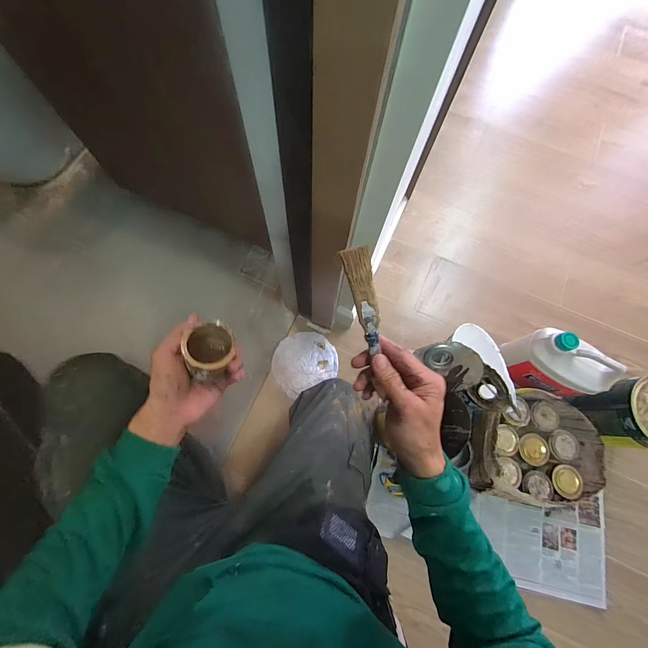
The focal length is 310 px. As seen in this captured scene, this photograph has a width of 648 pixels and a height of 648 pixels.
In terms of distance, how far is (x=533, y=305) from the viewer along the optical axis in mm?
1004

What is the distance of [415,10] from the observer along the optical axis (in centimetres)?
22.5

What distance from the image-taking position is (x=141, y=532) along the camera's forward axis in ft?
1.166

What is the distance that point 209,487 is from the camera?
60.8 centimetres

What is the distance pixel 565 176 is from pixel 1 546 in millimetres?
1785

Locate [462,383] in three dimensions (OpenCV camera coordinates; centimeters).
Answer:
(29.2, 12.5, 65.7)

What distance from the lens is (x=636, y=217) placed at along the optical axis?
1.112 meters

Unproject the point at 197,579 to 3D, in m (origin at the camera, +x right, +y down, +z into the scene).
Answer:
(-0.159, 0.322, 0.393)

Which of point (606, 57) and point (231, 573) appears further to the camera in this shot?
point (606, 57)

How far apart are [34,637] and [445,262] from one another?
3.605 ft

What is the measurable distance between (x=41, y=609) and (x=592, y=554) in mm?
1110

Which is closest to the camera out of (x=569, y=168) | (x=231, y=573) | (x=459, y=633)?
(x=459, y=633)

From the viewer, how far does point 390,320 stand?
954mm

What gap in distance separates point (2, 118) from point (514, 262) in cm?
161.0

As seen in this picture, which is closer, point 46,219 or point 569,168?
point 46,219

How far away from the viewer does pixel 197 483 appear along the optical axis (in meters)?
0.585

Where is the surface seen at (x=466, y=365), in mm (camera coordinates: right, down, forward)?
(279, 81, 609)

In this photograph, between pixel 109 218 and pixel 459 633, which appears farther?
pixel 109 218

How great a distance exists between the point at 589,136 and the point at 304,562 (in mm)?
1633

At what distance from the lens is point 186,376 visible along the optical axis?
1.221ft

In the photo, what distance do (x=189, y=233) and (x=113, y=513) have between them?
3.027ft

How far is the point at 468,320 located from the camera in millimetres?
958

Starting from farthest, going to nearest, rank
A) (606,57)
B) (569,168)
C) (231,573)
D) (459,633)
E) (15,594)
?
(606,57) > (569,168) > (231,573) > (459,633) > (15,594)
